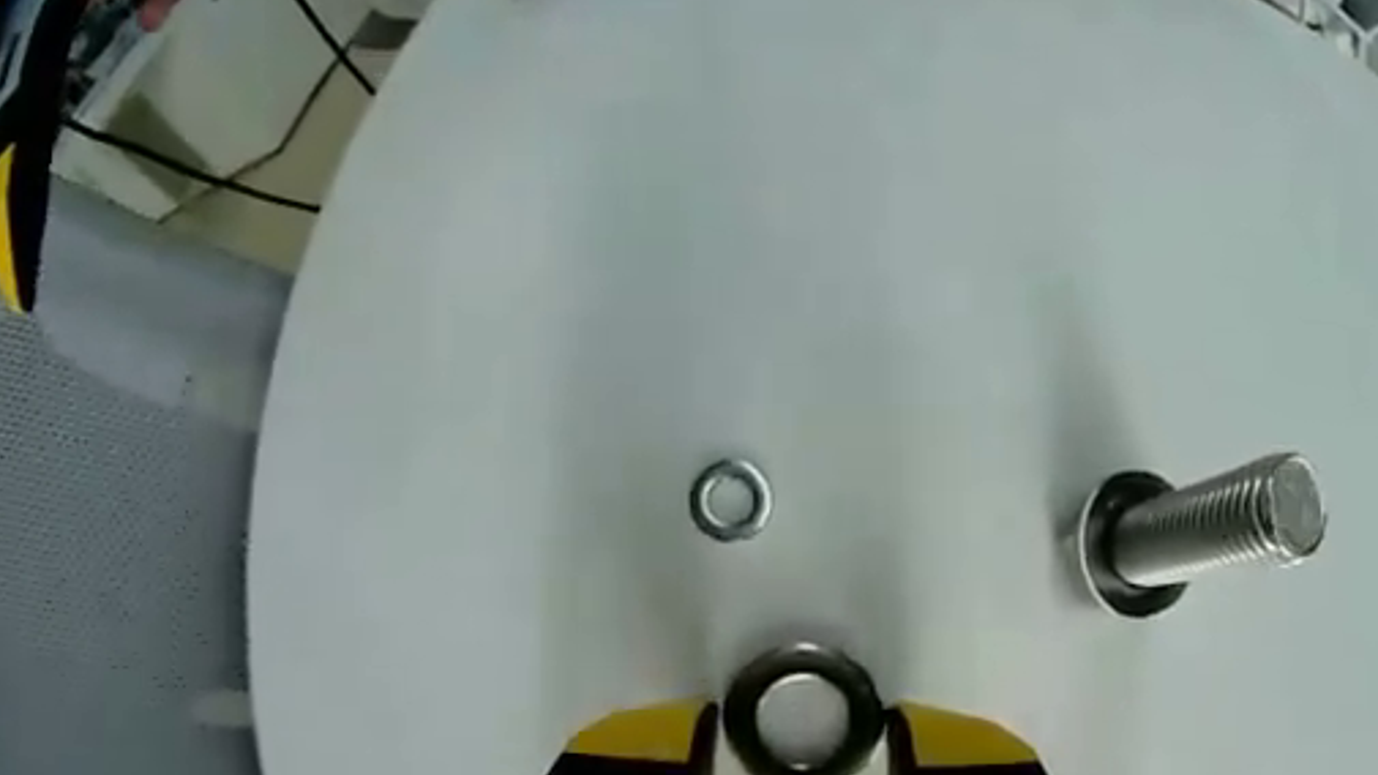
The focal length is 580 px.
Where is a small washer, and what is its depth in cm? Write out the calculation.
Position in the image: (729, 495)
Endpoints: (729, 459), (729, 541)
Size in pixels = 541 - 459 = 82 px
Actual size ≈ 1.9 cm
Distance from the camera = focal length × actual size / size in pixels = 580 × 1.9 / 82 = 13.4 cm
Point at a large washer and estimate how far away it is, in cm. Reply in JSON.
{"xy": [803, 713], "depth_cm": 12.1}
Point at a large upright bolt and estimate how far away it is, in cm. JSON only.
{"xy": [1201, 533], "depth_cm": 8.3}
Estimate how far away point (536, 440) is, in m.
0.139
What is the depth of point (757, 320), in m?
0.145
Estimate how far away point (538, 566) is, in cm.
13.1
